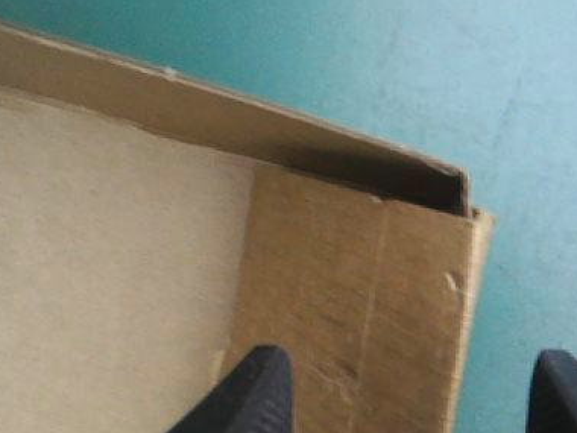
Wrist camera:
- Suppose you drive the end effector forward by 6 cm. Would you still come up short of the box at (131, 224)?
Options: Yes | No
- Yes
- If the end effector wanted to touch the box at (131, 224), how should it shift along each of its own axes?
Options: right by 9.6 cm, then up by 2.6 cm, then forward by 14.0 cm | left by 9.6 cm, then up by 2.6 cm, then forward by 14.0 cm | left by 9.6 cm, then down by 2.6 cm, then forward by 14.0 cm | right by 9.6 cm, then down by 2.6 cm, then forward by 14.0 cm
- left by 9.6 cm, then down by 2.6 cm, then forward by 14.0 cm
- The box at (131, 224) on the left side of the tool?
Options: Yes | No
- Yes
